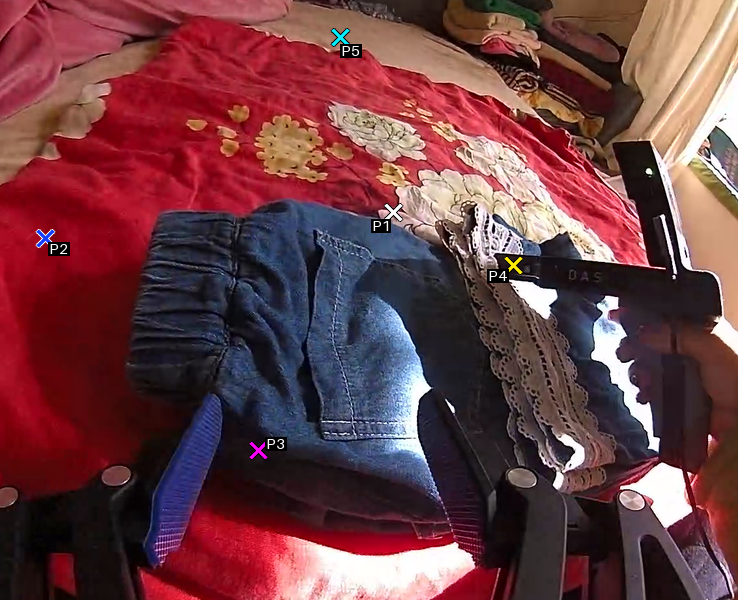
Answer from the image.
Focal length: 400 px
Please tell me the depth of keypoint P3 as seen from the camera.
12.6 centimeters

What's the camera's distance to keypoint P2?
16.8 centimeters

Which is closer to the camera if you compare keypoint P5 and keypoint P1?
Keypoint P1

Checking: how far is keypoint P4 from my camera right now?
26.1 centimeters

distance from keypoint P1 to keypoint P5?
85.4 centimeters

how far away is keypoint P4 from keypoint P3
20.6 centimeters

